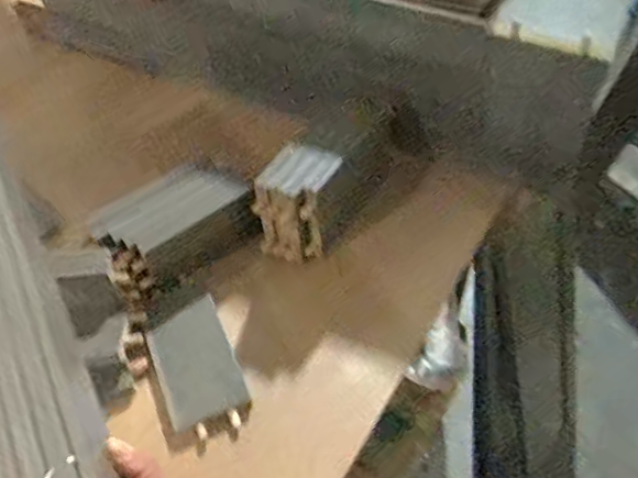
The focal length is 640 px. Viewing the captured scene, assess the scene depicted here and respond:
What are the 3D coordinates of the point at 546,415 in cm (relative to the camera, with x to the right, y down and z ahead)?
(40.9, 31.9, 115.8)

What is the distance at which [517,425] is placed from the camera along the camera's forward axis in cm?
119.3

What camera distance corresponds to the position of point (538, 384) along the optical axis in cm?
112.2

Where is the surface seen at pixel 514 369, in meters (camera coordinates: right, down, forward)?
(0.337, 0.226, 1.106)

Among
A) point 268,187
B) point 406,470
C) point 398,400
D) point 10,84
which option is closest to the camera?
point 268,187

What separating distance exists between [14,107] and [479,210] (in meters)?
0.748

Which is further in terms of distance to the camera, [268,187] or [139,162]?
[139,162]

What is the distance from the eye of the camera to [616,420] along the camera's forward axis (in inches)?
62.49

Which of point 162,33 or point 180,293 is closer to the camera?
point 180,293

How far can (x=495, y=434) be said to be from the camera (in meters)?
1.220

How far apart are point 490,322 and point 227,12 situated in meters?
0.586

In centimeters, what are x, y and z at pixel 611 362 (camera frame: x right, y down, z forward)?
(70.5, 29.7, 155.2)

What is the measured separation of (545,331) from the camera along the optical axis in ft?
3.390

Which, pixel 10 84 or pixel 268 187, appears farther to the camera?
pixel 10 84

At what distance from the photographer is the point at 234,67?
85.1cm

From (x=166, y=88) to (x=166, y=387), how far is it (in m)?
0.490

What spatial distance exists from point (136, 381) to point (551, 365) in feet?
2.420

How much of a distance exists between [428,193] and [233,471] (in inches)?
18.44

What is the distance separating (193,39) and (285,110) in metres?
0.162

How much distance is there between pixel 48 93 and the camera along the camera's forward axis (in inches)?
39.43

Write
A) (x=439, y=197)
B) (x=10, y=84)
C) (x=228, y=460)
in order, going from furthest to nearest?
(x=10, y=84)
(x=439, y=197)
(x=228, y=460)

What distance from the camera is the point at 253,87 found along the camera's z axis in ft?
2.800

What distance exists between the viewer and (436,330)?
111.1cm
